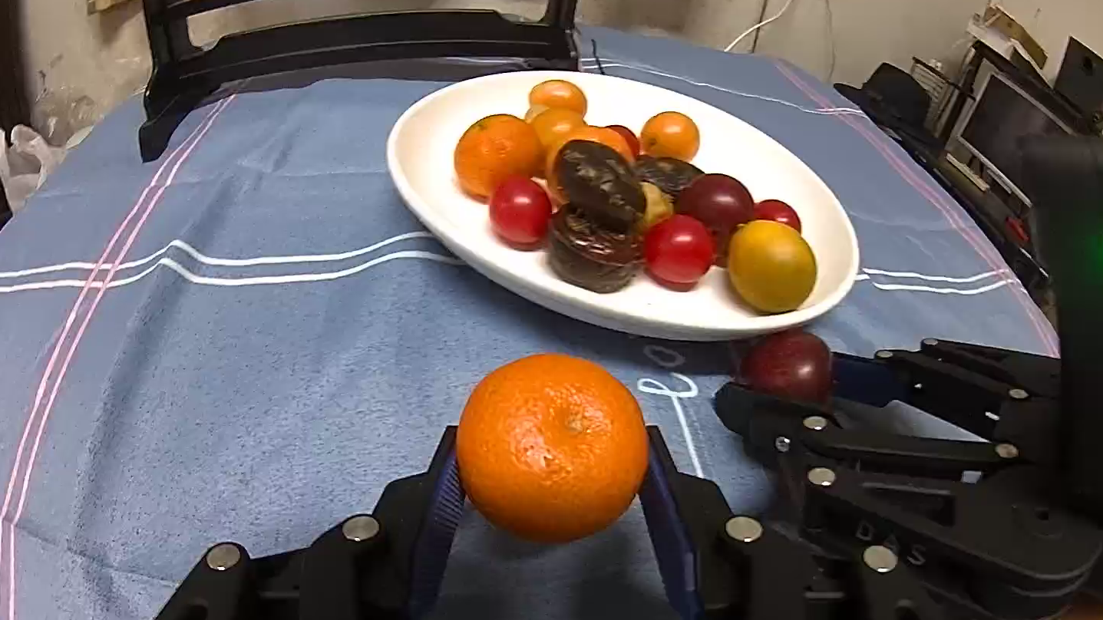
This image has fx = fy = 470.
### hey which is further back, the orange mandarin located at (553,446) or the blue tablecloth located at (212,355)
Farther: the blue tablecloth

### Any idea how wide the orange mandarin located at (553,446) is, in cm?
Looks like 4.2 cm.

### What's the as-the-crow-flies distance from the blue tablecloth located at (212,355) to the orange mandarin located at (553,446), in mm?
Estimated: 145 mm.

